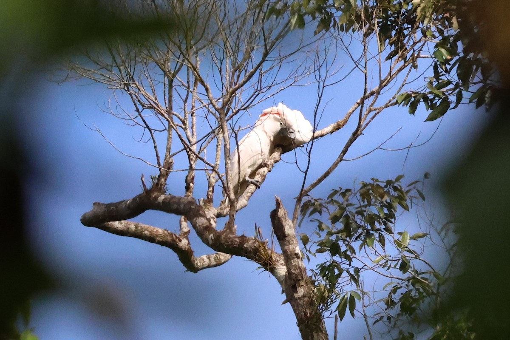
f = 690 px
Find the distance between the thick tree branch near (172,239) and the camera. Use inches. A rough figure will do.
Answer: about 113 inches
